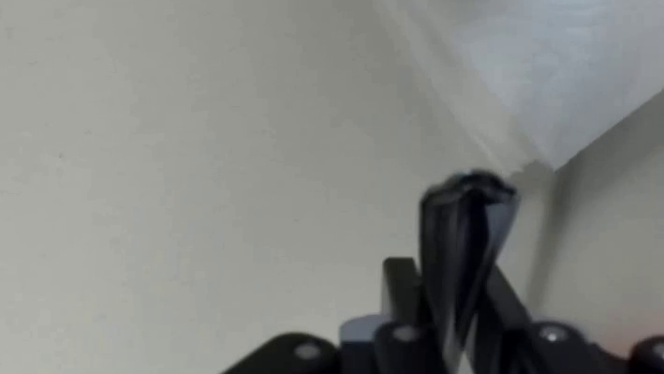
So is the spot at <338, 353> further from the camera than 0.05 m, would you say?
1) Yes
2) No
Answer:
1
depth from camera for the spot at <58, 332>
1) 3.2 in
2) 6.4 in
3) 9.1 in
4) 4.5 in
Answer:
3
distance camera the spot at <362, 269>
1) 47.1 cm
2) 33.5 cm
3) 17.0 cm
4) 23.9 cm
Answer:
4
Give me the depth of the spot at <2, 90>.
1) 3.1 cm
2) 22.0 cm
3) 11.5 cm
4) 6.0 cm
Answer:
2
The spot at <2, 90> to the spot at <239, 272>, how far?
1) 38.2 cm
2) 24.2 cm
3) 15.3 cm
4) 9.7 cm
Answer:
4
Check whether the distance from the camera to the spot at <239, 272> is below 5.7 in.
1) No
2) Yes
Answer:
1
